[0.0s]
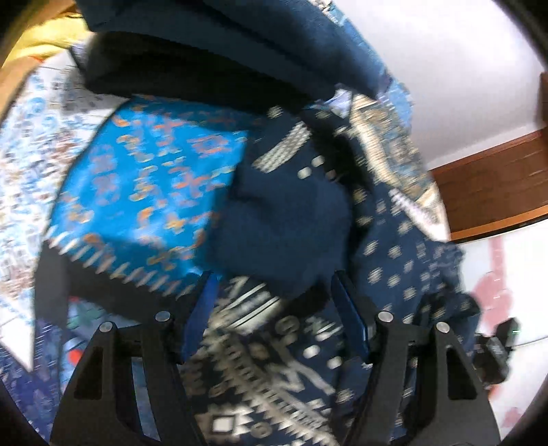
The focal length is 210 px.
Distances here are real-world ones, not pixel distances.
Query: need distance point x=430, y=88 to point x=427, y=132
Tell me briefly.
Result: Straight-line distance, point x=430, y=88 to point x=427, y=132: 50.5cm.
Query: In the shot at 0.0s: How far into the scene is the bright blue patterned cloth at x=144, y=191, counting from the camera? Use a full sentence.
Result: Relative to the camera, the bright blue patterned cloth at x=144, y=191 sits at a depth of 12.1cm.
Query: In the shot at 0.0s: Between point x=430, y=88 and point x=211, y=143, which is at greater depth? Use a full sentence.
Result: Between point x=430, y=88 and point x=211, y=143, the object deeper in the scene is point x=430, y=88.
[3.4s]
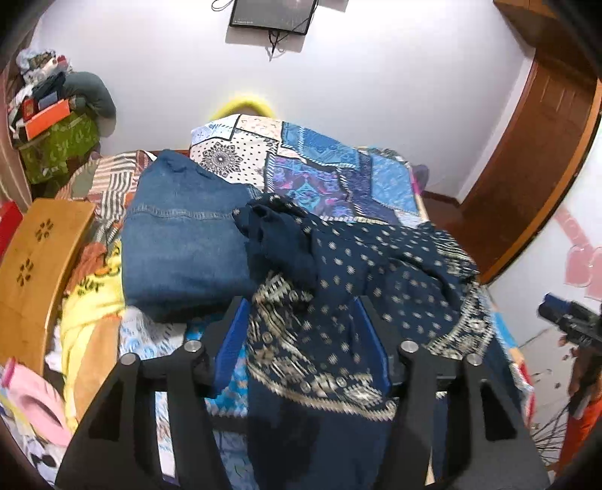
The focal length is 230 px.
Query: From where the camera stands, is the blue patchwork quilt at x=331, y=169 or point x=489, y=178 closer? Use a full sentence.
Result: Between the blue patchwork quilt at x=331, y=169 and point x=489, y=178, the one more in the foreground is the blue patchwork quilt at x=331, y=169.
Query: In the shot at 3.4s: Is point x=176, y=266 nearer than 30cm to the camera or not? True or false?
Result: true
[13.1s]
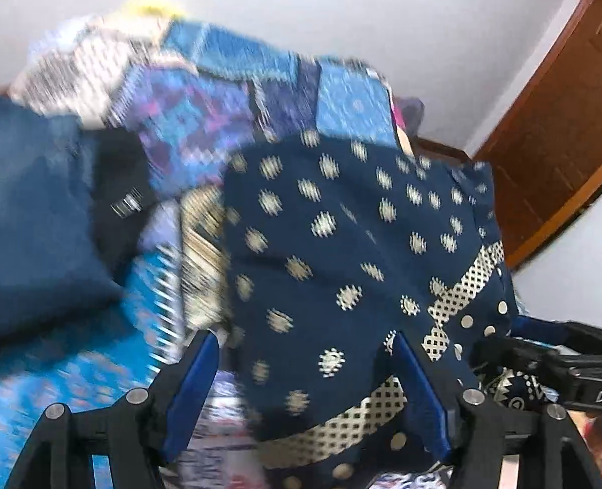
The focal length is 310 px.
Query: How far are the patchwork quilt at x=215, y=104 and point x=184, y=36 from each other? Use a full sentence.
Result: Point x=184, y=36 lies at a distance from the patchwork quilt at x=215, y=104 of about 20.9cm.
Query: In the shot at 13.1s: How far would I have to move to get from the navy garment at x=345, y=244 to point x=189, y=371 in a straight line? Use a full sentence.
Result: The 3D distance between the navy garment at x=345, y=244 and point x=189, y=371 comes to 9.5cm.
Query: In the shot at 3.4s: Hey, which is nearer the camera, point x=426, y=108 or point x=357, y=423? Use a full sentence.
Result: In the depth comparison of point x=426, y=108 and point x=357, y=423, the closer one is point x=357, y=423.
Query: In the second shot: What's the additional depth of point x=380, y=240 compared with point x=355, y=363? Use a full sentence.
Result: Seen from the camera, point x=380, y=240 lies further off than point x=355, y=363 by about 9.3cm.
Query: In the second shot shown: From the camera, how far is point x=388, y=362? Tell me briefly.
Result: Point x=388, y=362 lies at roughly 6.8cm from the camera.
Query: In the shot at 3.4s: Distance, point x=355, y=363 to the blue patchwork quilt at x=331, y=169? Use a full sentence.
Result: The direct distance between point x=355, y=363 and the blue patchwork quilt at x=331, y=169 works out to 50.4cm.
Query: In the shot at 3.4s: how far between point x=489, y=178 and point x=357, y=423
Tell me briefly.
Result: From point x=489, y=178 to point x=357, y=423 it is 231.6cm.
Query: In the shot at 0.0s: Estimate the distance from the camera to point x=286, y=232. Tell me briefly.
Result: The depth of point x=286, y=232 is 12.9cm.
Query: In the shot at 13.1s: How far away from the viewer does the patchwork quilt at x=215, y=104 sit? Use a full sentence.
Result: The patchwork quilt at x=215, y=104 has a depth from the camera of 38.5cm.
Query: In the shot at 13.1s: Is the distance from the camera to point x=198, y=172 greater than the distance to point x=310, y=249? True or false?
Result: true
